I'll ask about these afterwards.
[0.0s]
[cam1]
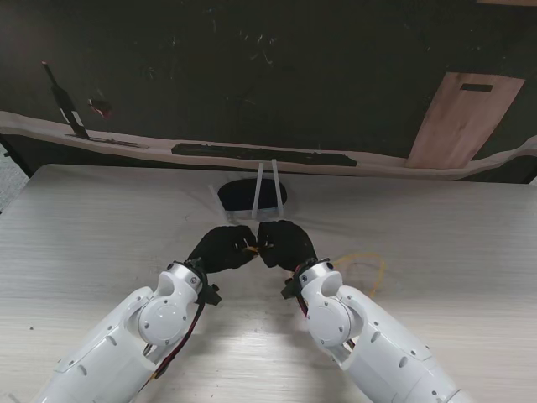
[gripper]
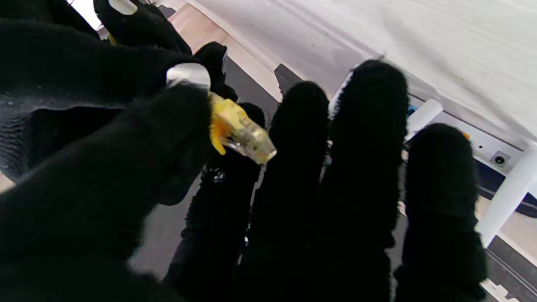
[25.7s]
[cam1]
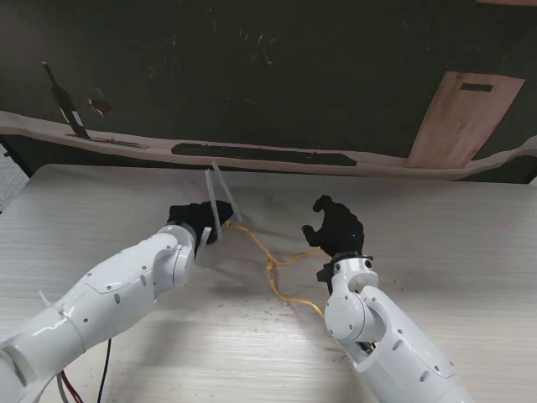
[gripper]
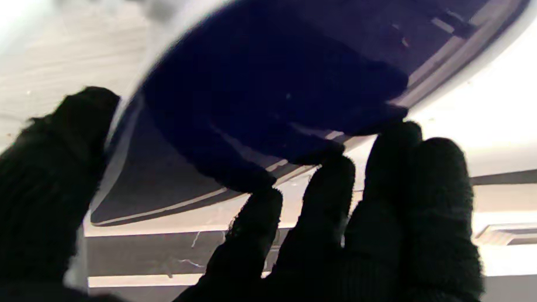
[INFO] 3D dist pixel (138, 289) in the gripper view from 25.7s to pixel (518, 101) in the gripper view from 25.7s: 42 centimeters
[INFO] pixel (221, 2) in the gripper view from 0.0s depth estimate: 50 centimeters
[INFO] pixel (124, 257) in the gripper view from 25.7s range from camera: 41 centimeters
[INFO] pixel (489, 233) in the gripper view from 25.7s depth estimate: 40 centimeters
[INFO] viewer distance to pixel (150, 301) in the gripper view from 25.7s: 39 centimeters
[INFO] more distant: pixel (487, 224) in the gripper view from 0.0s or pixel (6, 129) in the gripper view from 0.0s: pixel (487, 224) in the gripper view from 0.0s
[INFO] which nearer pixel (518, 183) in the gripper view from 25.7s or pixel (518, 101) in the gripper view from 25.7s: pixel (518, 101) in the gripper view from 25.7s
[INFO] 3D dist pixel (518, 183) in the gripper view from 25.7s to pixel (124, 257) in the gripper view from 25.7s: 50 centimeters
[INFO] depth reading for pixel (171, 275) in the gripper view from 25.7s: 40 centimeters
